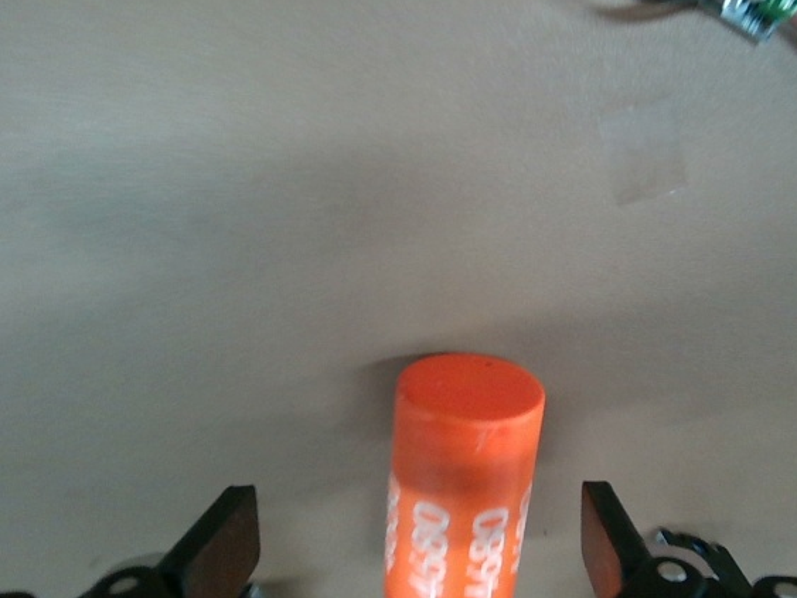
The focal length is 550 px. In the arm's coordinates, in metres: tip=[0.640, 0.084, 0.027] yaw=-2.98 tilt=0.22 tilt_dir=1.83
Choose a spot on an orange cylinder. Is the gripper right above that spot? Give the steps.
Orange cylinder: at (467, 417)
Going straight down, the gripper lands at: (423, 495)
Error right in the picture ≈ 0.015 m
Error up in the picture ≈ 0.027 m
Picture right, in the arm's axes = (cos(yaw), sin(yaw)) = (cos(-2.98), sin(-2.98)) = (-0.987, -0.161)
Picture up, in the arm's axes = (-sin(yaw), cos(yaw)) = (0.161, -0.987)
Move = error right * picture right + error up * picture up = 0.015 * (-0.987, -0.161) + 0.027 * (0.161, -0.987) = (-0.010, -0.029) m
Target = tip + move = (0.640, 0.084) + (-0.010, -0.029) = (0.630, 0.055) m
Distance to move = sqrt((-0.010)^2 + (-0.029)^2) = 0.031 m
Lined up (within 0.02 m)? 0.031 >= 0.02, so no
